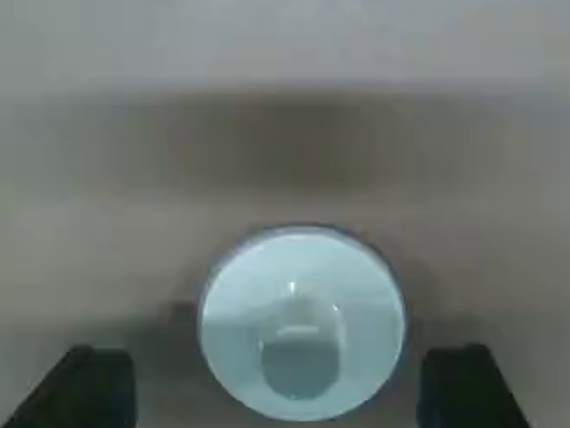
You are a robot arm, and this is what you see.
Prompt: open gripper how much for the small round silvery metal lid?
Response: 0.060 m.

